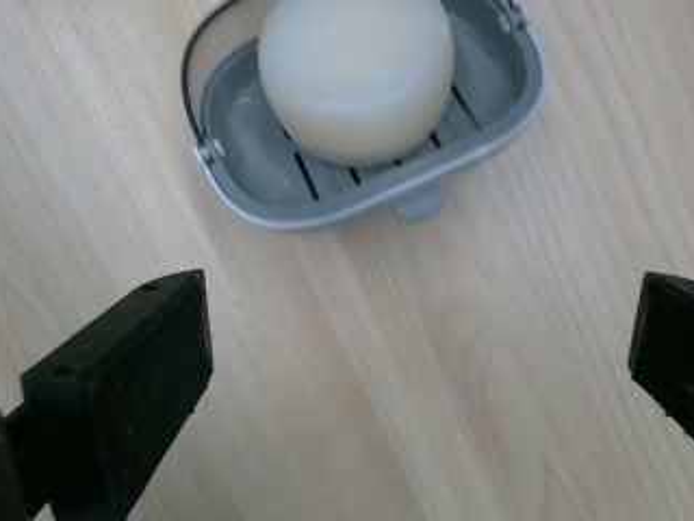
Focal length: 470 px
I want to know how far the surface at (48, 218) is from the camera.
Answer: 220 mm.
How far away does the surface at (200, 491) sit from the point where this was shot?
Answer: 235 mm.
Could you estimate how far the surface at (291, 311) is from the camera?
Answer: 228 mm.
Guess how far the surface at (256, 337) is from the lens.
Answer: 228 mm.
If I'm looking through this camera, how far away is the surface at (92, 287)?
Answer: 223 mm.
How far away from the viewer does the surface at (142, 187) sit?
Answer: 219 mm.
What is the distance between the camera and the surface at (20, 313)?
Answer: 224 mm.
